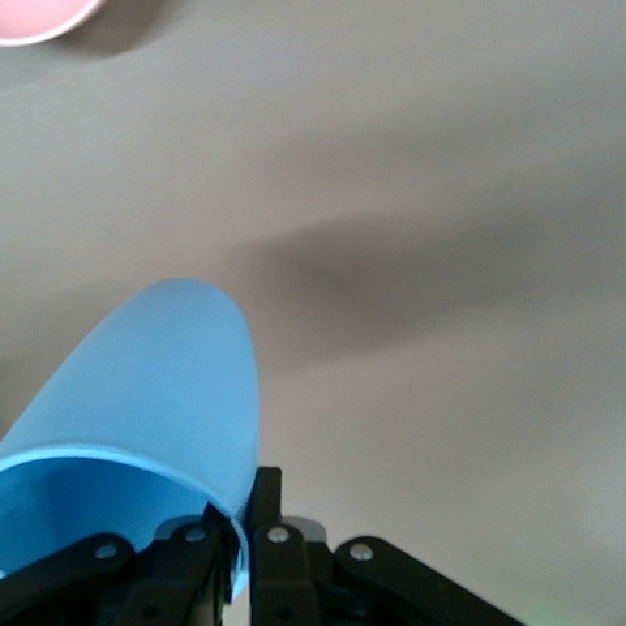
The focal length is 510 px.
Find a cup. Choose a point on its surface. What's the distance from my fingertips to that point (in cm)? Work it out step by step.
Where the fingertips would meet: pixel (251, 498), depth ≈ 16.4 cm
Cup: pixel (138, 436), depth ≈ 12.0 cm
Forward = object depth − fingertip depth = 12.0 − 16.4 = -4.4 cm
Right of the fingertips ≈ -2.4 cm
Down from the fingertips ≈ -3.1 cm
Distance = √(forward² + right² + down²) = √((-4.4)² + (-2.4)² + (-3.1)²) = 5.9 cm
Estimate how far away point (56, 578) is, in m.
0.100
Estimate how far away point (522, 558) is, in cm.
47.1
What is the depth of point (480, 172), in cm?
32.6
